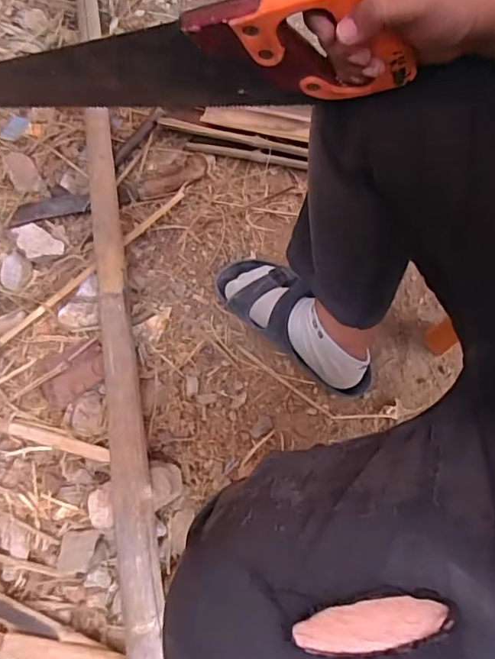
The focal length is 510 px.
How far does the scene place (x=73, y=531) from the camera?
0.67 meters

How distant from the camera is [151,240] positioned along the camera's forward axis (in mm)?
843

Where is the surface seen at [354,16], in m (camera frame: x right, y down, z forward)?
(0.070, -0.208, 0.304)

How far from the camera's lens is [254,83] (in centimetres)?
41.6

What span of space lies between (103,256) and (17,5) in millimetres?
743

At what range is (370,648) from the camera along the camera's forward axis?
0.27 m

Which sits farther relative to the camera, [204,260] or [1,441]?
[204,260]

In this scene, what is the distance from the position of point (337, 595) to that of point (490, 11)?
37.4 centimetres

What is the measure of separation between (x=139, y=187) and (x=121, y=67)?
41.8cm

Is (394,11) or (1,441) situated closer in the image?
(394,11)

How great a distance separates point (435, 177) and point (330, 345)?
26.9 centimetres

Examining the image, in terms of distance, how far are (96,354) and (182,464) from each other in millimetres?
195

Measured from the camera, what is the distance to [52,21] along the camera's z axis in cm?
102.1

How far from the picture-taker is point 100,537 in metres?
0.67

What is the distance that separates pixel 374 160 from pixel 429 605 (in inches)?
14.04

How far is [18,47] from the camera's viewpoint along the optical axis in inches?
38.79

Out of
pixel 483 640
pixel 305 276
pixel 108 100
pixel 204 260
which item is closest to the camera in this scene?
pixel 483 640

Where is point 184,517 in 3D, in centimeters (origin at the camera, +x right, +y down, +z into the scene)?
(-8.0, 23.2, 70.1)

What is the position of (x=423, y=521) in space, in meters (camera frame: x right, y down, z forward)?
(0.101, 0.105, 0.305)

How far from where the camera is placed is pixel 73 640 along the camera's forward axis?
63.3cm

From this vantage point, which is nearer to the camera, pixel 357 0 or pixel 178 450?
pixel 357 0

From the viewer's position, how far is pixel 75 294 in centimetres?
77.6

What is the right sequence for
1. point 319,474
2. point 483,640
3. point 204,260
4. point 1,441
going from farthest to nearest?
point 204,260
point 1,441
point 319,474
point 483,640
